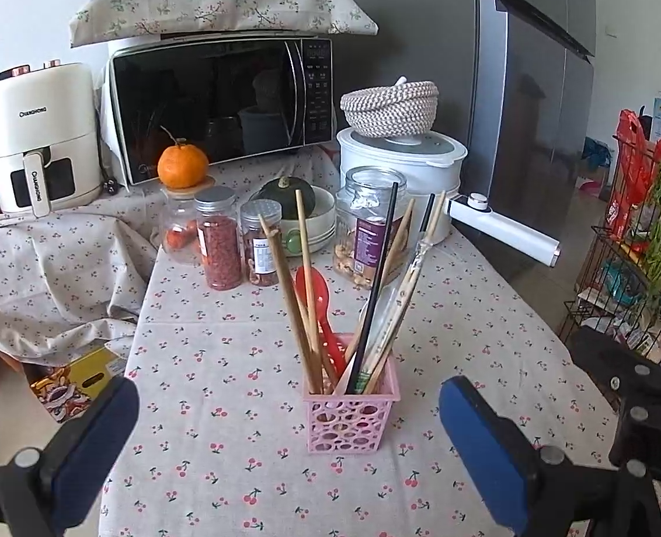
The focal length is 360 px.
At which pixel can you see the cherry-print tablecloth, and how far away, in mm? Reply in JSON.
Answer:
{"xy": [245, 496], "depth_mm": 270}

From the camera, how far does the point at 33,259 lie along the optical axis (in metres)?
0.48

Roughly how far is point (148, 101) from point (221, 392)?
0.48 metres

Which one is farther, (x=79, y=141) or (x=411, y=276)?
(x=79, y=141)

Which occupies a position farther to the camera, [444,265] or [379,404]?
[444,265]

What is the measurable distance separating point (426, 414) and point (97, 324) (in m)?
0.63

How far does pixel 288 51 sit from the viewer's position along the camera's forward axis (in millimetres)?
606

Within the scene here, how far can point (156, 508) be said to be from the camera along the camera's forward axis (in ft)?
0.80

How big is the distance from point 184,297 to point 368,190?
30.6cm

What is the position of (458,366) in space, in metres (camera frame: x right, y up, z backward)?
(0.161, -0.119, -0.417)

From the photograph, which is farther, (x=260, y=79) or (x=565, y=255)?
(x=565, y=255)

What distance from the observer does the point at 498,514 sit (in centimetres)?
6.8

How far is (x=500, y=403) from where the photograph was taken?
1.198 feet

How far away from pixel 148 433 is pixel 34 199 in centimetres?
44.5

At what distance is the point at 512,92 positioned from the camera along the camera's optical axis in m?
0.60

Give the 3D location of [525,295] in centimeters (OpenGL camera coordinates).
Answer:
(63.3, -8.0, -103.4)

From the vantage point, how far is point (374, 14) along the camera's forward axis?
28.85 inches

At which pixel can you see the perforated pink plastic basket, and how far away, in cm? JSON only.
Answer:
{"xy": [350, 417], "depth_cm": 28.2}

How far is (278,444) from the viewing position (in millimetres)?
321
